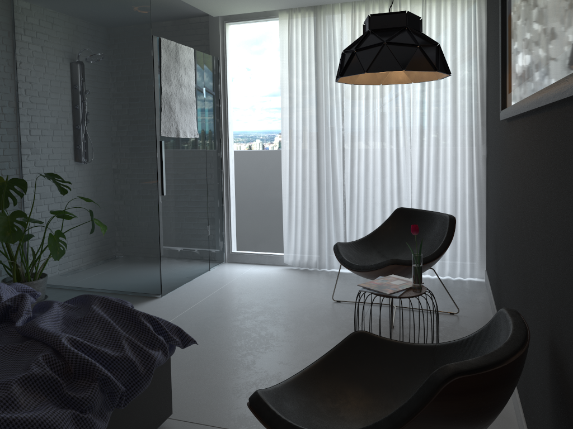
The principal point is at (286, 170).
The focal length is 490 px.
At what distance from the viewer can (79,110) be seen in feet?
13.6

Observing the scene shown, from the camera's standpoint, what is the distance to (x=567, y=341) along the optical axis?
1272 mm

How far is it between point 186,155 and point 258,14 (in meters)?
1.60

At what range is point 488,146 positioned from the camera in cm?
397

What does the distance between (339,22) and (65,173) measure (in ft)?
9.10

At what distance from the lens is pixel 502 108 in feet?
8.60

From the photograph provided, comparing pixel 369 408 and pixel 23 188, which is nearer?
pixel 369 408

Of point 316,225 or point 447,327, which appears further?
point 316,225

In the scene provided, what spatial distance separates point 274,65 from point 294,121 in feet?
2.01

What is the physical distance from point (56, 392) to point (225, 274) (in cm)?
318

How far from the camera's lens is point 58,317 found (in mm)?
1854

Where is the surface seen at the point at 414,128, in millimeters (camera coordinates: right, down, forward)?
(1135, -371, 4387)

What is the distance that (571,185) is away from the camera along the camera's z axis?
4.01ft

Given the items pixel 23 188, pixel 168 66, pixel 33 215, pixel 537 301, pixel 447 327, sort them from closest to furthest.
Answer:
pixel 537 301, pixel 447 327, pixel 23 188, pixel 168 66, pixel 33 215

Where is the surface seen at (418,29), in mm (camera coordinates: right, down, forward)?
(692, -742, 2594)

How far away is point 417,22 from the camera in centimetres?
259

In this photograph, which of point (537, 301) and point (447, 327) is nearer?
point (537, 301)

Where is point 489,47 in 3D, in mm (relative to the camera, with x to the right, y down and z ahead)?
(1604, -976, 3908)

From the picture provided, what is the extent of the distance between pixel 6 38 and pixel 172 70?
4.88ft

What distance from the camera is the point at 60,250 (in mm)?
3503

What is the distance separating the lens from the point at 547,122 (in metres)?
1.53

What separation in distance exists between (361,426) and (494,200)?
7.36 feet

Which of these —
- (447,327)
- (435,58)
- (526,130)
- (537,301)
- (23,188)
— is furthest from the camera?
(23,188)
